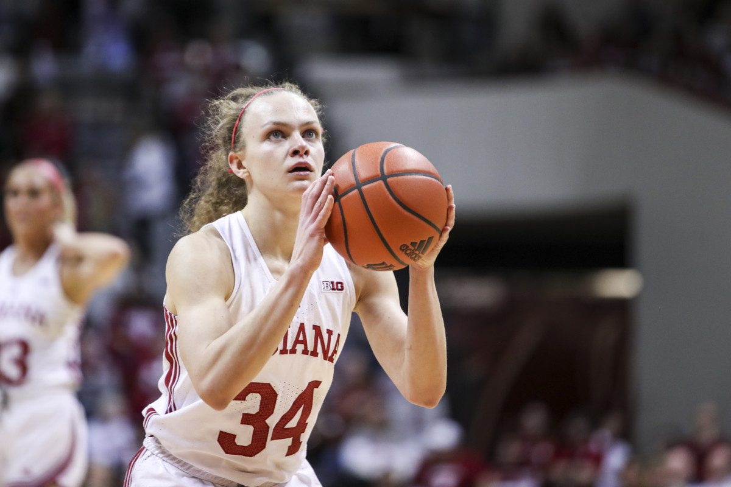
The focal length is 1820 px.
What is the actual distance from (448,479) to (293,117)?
39.6 ft

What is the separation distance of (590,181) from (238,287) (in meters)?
19.3

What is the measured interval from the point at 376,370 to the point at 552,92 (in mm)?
4646

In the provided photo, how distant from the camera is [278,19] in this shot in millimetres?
33094

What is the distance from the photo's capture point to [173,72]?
26.6 m

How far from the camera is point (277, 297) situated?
206 inches

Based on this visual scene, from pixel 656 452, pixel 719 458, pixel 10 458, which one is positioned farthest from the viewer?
pixel 656 452

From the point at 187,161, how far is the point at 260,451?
1779 cm

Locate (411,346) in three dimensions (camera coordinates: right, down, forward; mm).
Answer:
(154, 344, 6094)

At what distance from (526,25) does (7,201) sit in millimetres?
23790

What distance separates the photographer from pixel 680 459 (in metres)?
16.4

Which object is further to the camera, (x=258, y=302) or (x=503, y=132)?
(x=503, y=132)

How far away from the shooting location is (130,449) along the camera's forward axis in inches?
696

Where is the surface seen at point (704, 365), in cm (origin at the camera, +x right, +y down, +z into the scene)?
(424, 153, 2273)

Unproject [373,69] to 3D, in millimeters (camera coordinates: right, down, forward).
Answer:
(127, -2907, 30406)

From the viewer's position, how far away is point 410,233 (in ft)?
18.3

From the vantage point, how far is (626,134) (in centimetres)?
2416

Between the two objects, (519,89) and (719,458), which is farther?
(519,89)

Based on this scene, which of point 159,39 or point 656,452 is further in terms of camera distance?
point 159,39

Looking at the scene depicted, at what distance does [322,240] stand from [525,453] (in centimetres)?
1516

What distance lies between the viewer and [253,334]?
203 inches

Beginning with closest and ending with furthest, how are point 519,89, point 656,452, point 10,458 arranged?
point 10,458 < point 656,452 < point 519,89

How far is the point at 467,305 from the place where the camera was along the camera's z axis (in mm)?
35000
